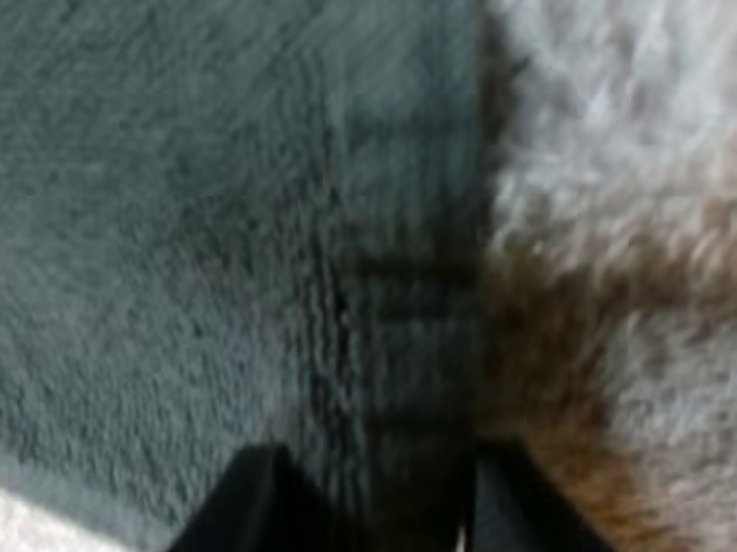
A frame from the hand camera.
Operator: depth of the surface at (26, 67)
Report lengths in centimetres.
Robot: 13
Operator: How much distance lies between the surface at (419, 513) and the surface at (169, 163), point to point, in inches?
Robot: 2
